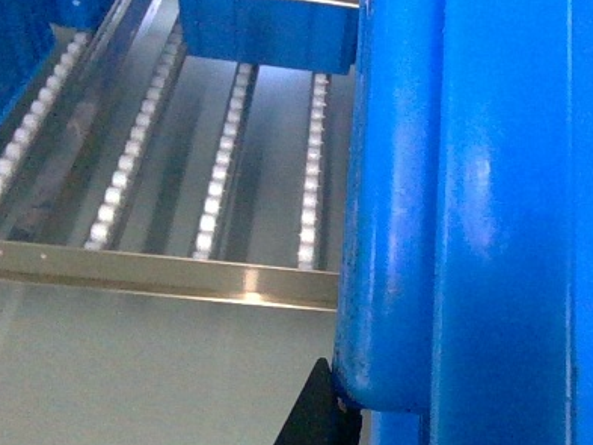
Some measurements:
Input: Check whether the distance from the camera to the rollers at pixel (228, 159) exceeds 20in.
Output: yes
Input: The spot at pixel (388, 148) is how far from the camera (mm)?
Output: Looks like 71mm.
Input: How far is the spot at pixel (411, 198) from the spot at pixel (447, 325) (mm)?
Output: Around 15mm, point to point.
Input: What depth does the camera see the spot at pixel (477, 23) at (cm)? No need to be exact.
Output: I'd estimate 7cm.
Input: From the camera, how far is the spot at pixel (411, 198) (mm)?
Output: 70mm.
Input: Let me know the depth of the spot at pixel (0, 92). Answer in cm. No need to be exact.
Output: The spot at pixel (0, 92) sits about 105cm away.
